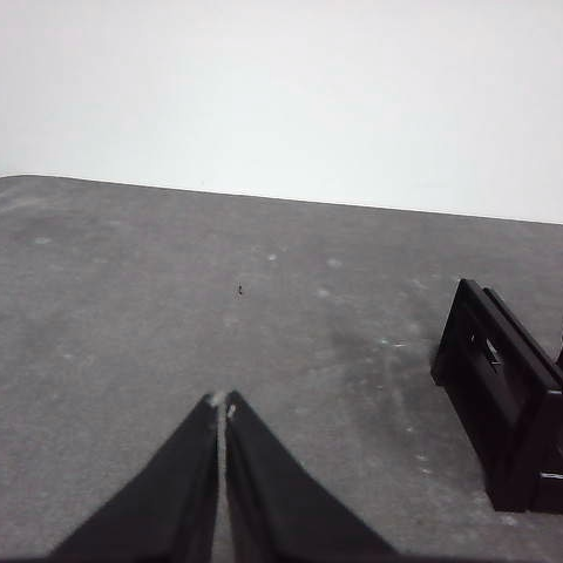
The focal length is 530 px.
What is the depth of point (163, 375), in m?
0.37
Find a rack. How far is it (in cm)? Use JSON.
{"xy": [506, 404], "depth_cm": 29.5}
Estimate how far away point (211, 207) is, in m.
0.70
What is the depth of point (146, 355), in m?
0.39
